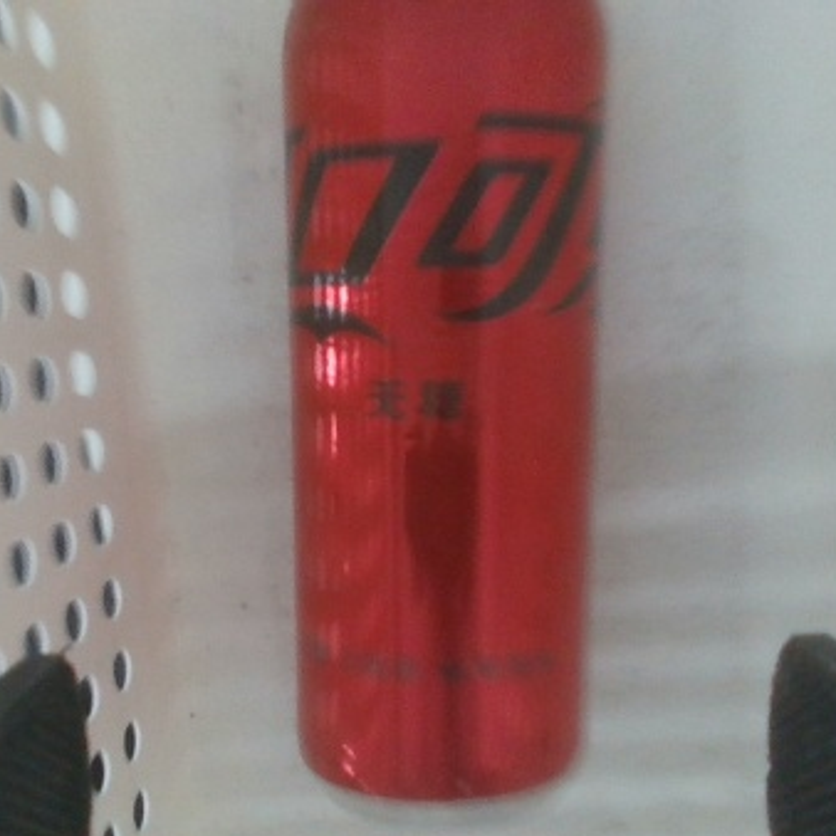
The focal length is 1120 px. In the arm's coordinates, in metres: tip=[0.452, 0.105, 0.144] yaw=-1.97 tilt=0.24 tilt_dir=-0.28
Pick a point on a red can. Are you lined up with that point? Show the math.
Red can: pixel (446, 87)
Where the gripper would land: (426, 587)
Offset right in the picture ≈ 0.005 m
Offset up in the picture ≈ 0.078 m
Picture right, in the arm's axes = (cos(yaw), sin(yaw)) = (cos(-1.97), sin(-1.97)) = (-0.389, -0.921)
Picture up, in the arm's axes = (-sin(yaw), cos(yaw)) = (0.921, -0.389)
Move = offset right × picture right + offset up × picture up = 0.005 × (-0.389, -0.921) + 0.078 × (0.921, -0.389) = (0.070, -0.035) m
Goal = tip + move = (0.452, 0.105) + (0.070, -0.035) = (0.522, 0.070) m
Distance to move = √(0.070² + (-0.035)²) = 0.078 m
Lined up (within 0.02 m)? 0.078 ≥ 0.02, so no
